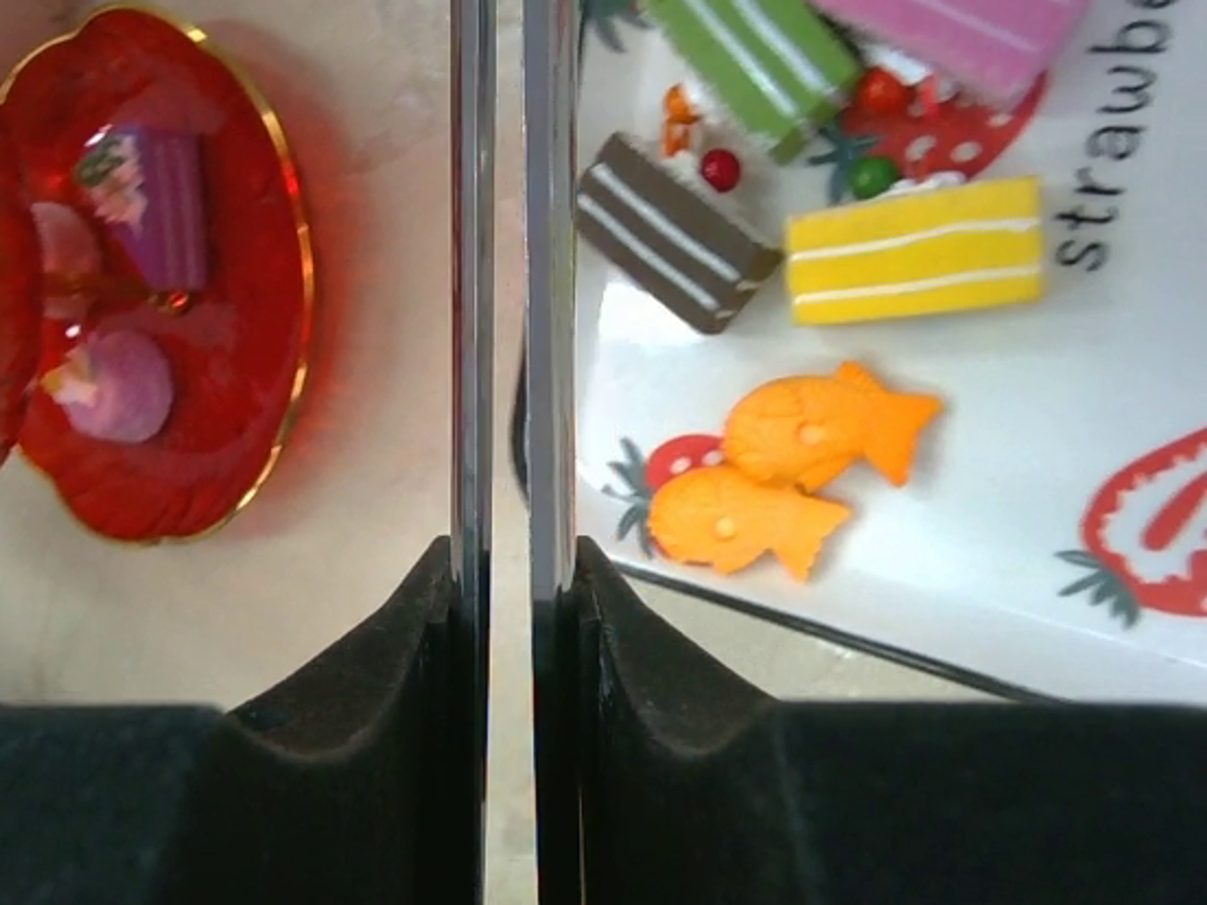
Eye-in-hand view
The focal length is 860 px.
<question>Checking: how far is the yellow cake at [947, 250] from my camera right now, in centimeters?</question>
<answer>22.8 cm.</answer>
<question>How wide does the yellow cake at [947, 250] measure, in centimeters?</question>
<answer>3.2 cm.</answer>
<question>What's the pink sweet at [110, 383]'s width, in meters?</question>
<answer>0.056 m.</answer>
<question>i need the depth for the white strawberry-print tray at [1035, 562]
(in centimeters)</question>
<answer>25.0 cm.</answer>
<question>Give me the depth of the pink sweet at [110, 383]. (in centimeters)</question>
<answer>40.4 cm.</answer>
